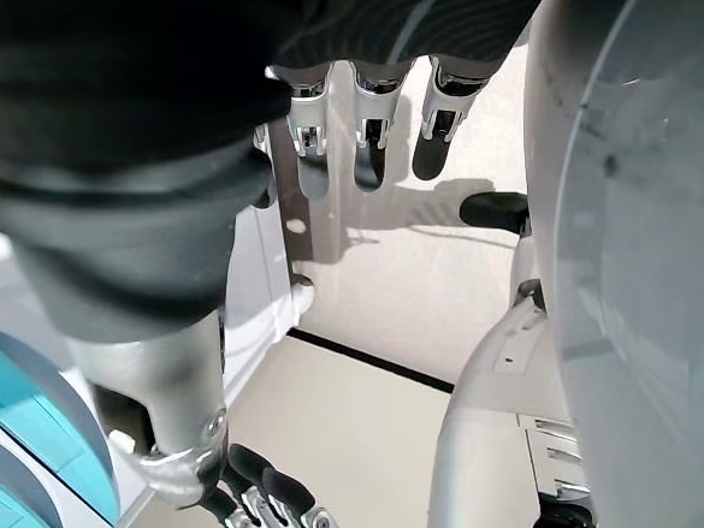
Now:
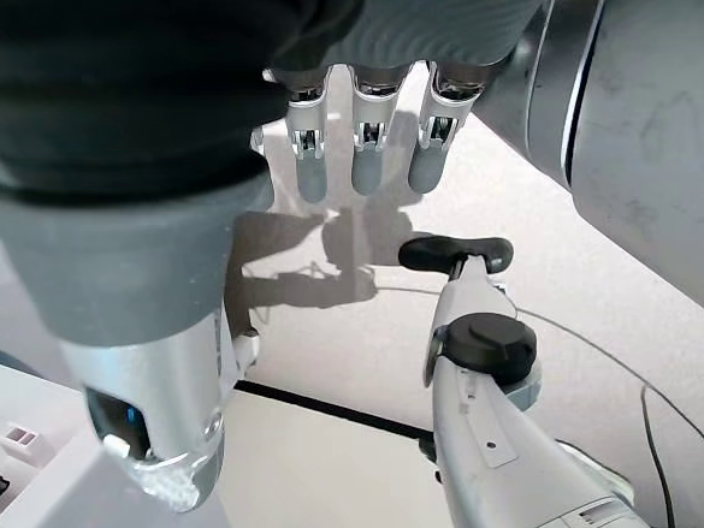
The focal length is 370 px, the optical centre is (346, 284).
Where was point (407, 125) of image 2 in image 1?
hidden
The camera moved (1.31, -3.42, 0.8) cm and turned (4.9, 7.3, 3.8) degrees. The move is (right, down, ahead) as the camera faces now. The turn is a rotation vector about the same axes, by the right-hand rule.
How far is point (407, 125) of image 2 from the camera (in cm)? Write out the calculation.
In image 1: hidden, so can't triangulate
Depth ≈ 60.4 cm
